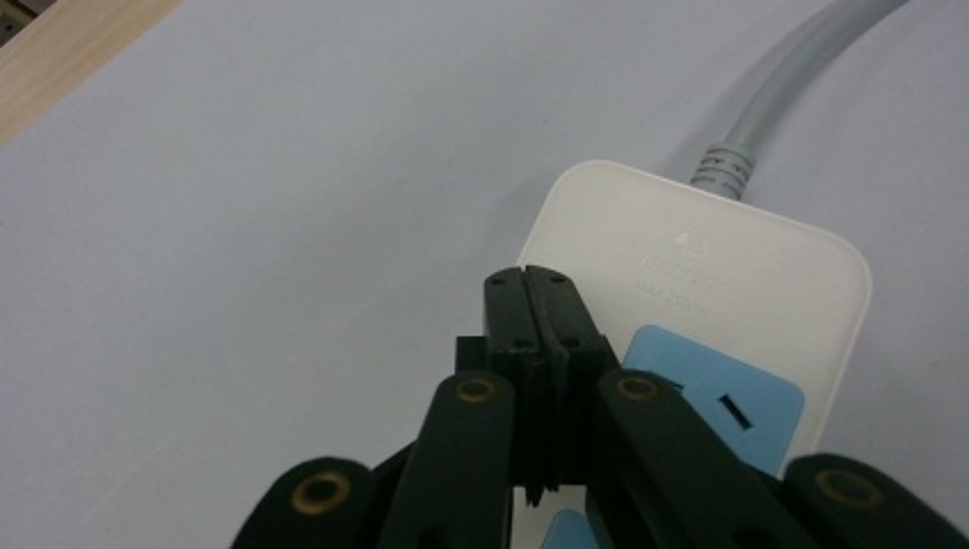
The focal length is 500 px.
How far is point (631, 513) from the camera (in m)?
0.062
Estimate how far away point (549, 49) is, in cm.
16.6
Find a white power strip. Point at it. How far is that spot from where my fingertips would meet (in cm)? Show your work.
Where the fingertips would meet: at (527, 307), depth ≈ 11.4 cm
White power strip: at (689, 264), depth ≈ 10.9 cm
Ahead = object depth − fingertip depth = 10.9 − 11.4 = -0.5 cm
Right of the fingertips ≈ 3.5 cm
Down from the fingertips ≈ -1.0 cm
Straight-line distance = √(ahead² + right² + down²) = √((-0.5)² + 3.5² + (-1.0)²) = 3.7 cm
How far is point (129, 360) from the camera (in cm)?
17.5
